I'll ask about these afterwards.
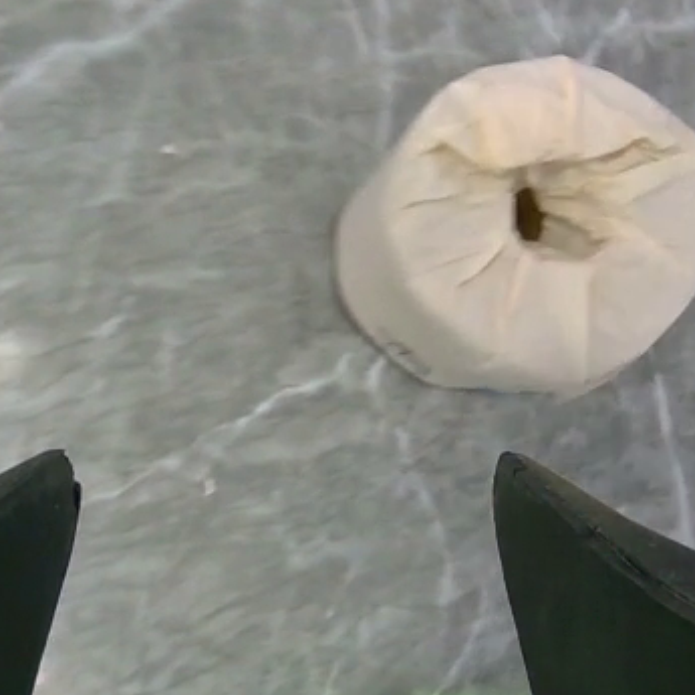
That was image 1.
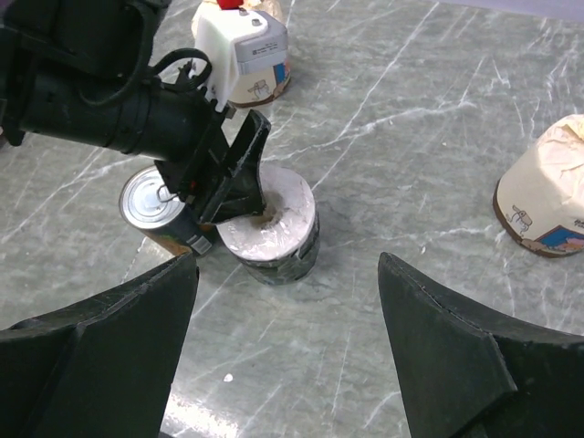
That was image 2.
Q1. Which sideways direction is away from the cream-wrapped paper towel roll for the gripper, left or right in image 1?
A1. left

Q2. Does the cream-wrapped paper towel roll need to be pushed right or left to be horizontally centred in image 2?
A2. left

